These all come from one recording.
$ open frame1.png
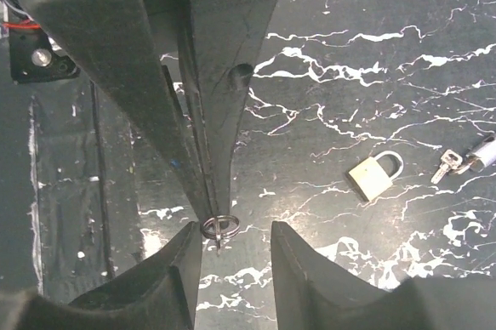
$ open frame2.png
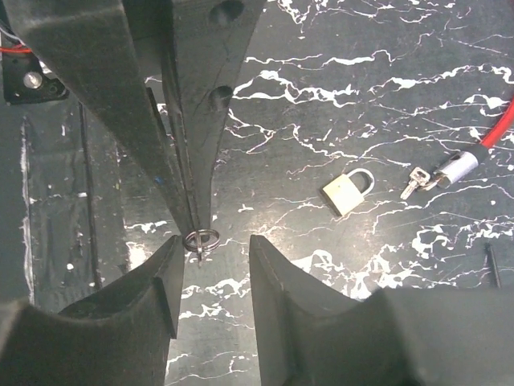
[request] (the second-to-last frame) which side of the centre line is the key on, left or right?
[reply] Right
